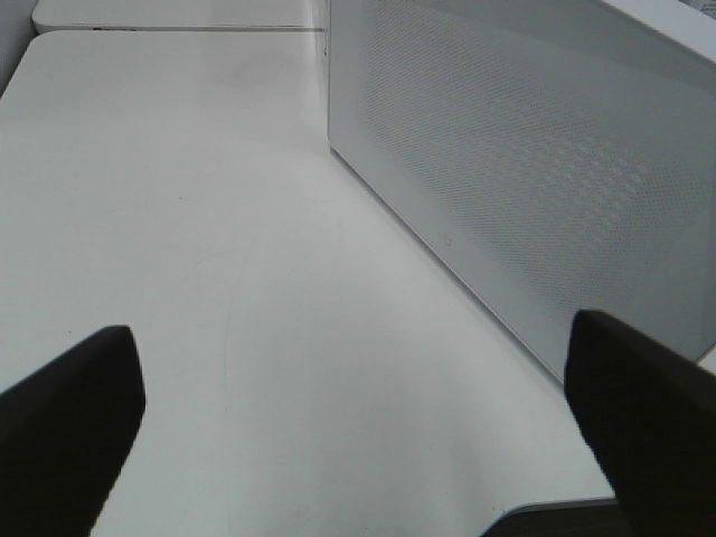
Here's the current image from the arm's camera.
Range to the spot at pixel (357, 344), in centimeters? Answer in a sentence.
The spot at pixel (357, 344) is at a depth of 40.8 cm.
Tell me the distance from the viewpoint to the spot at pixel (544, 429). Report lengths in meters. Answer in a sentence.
In this image, the depth of the spot at pixel (544, 429) is roughly 0.373 m.
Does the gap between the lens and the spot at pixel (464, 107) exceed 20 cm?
Yes.
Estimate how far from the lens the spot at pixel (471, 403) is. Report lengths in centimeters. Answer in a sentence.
The spot at pixel (471, 403) lies at roughly 38.2 cm from the camera.
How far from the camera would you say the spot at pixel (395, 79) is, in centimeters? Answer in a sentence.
In camera coordinates, the spot at pixel (395, 79) has a depth of 40.9 cm.
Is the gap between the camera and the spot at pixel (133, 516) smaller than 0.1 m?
No.
